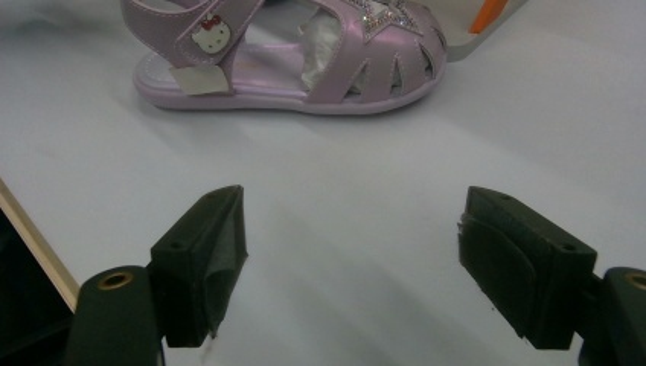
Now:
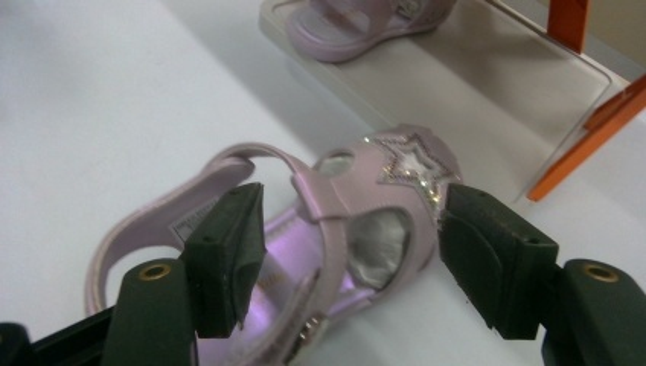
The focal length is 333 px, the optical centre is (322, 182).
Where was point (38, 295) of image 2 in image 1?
[84, 133]
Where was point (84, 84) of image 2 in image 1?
[98, 25]
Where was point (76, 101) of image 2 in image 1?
[94, 34]
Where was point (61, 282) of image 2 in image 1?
[99, 126]
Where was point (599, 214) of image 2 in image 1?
[548, 44]
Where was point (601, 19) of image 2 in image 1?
out of view
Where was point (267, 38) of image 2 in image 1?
out of view
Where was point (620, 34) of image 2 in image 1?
out of view
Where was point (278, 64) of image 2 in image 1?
out of view
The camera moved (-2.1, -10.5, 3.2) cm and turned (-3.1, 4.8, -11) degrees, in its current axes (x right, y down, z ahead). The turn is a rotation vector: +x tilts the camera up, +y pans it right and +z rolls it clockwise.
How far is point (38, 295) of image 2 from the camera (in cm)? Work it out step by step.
Match in image 1: (84, 133)
Lens distortion: small
Corrected for the turn = (84, 133) rotated by (3.1, -4.8, 11) degrees = (53, 59)
Shift in y = 59 − 295 = -236 px
Pixels from centre = 59 − 182 = -123 px
Depth = (focal length × move down − pixels from centre × move ahead) / shift = (333 × (-10.5) − (-123) × 3.2) / (-236) = (-3496.5 − (-393.6)) / (-236) = -3102.9 / (-236) = 13.1 cm
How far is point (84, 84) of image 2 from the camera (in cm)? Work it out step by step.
Match in image 1: (98, 25)
Lens distortion: small
Corrected for the turn = (98, 25) rotated by (3.1, -4.8, 11) degrees = (87, -55)
Shift in y = -55 − 84 = -139 px
Pixels from centre = -55 − 182 = -237 px
Depth = (focal length × move down − pixels from centre × move ahead) / shift = (333 × (-10.5) − (-237) × 3.2) / (-139) = (-3496.5 − (-758.4)) / (-139) = -2738.1 / (-139) = 19.7 cm
